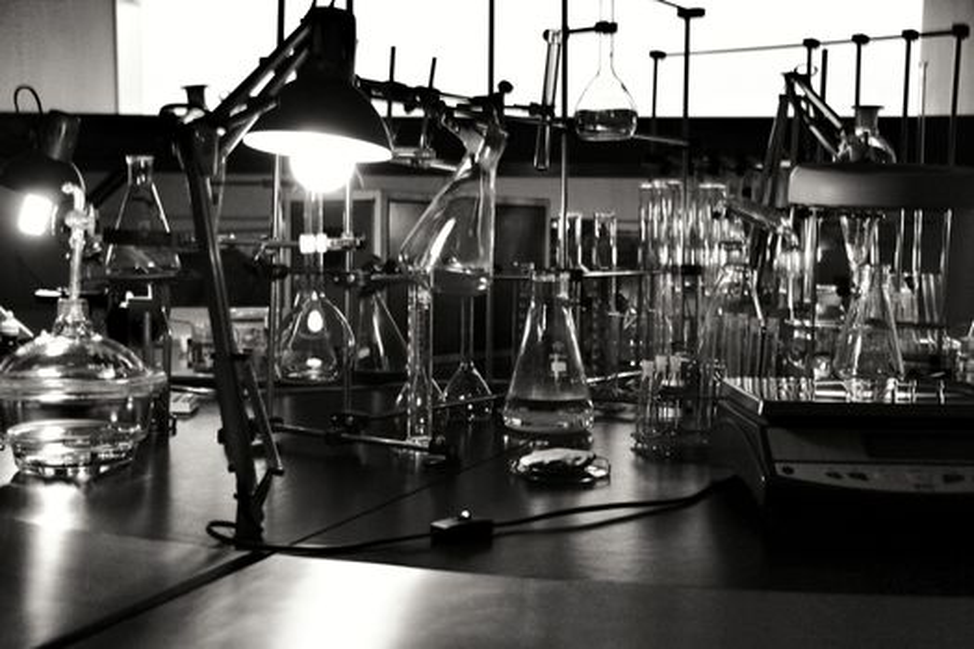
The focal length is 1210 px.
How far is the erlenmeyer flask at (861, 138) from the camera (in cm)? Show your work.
Edges: (832, 158), (896, 158)
Real size ≈ 8.5 cm
Size in pixels = 896 − 832 = 64 px
Depth = focal length × real size / size in pixels = 1210 × 8.5 / 64 = 160.7 cm
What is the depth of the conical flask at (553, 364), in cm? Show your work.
Edges: (548, 273), (548, 437)
Real size ≈ 23.3 cm
Size in pixels = 437 − 273 = 164 px
Depth = focal length × real size / size in pixels = 1210 × 23.3 / 164 = 171.9 cm
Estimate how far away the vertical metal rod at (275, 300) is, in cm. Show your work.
Edges: (281, 157), (273, 410)
Real size ≈ 36.1 cm
Size in pixels = √((281 − 273)² + (410 − 157)²) = 253 px
Depth = focal length × real size / size in pixels = 1210 × 36.1 / 253 = 172.7 cm
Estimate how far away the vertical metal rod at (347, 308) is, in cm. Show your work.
Edges: (349, 182), (349, 412)
Real size ≈ 34.0 cm
Size in pixels = 412 − 182 = 230 px
Depth = focal length × real size / size in pixels = 1210 × 34.0 / 230 = 178.9 cm
